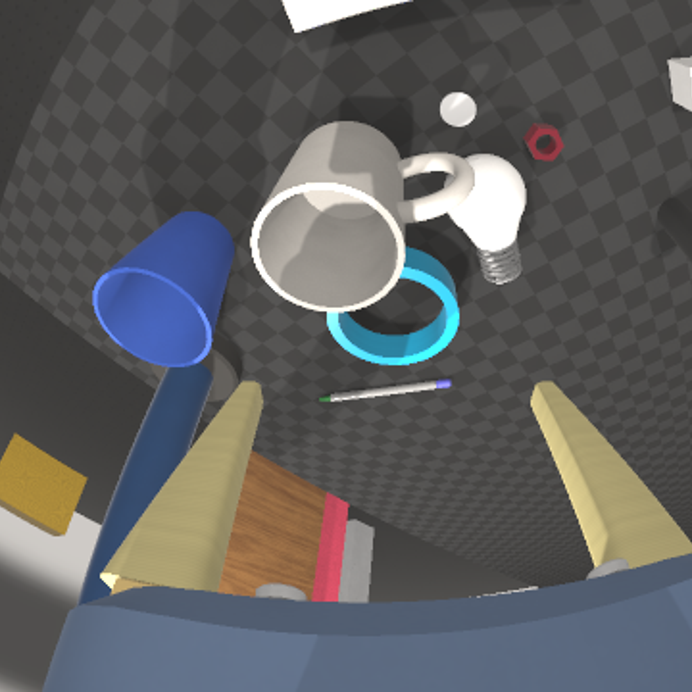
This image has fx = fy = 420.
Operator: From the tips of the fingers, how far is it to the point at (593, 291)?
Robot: 25.7 centimetres, roughly.
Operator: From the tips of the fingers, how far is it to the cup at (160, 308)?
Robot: 23.4 centimetres, roughly.
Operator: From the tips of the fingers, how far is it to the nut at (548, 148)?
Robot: 19.7 centimetres, roughly.
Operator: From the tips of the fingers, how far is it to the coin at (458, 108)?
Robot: 18.3 centimetres, roughly.
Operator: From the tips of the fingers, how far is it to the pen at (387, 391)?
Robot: 28.5 centimetres, roughly.
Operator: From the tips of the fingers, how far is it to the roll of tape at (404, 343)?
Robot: 23.4 centimetres, roughly.
